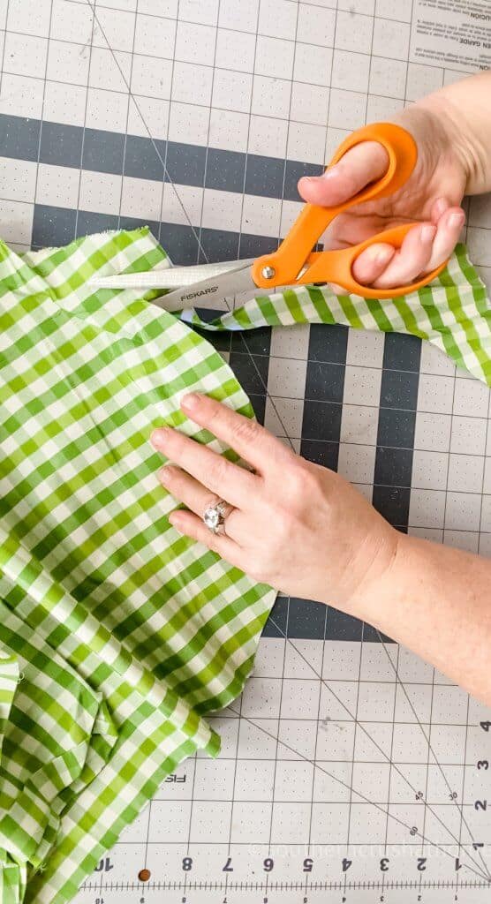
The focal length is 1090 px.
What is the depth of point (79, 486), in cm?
68.2
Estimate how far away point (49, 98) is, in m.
0.723
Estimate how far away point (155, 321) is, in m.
0.684
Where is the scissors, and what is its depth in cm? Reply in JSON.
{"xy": [294, 244], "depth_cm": 65.2}
